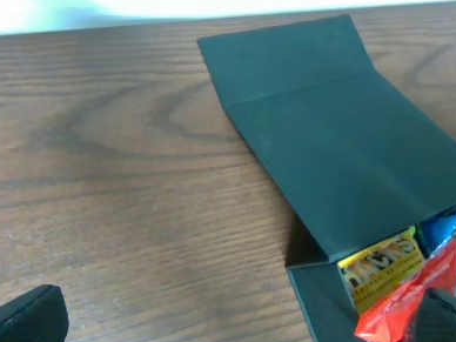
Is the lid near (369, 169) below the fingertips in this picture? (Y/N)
N
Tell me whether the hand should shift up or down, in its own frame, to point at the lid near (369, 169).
down
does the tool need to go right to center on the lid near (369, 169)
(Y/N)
Y
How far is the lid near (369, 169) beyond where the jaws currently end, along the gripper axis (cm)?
24 cm
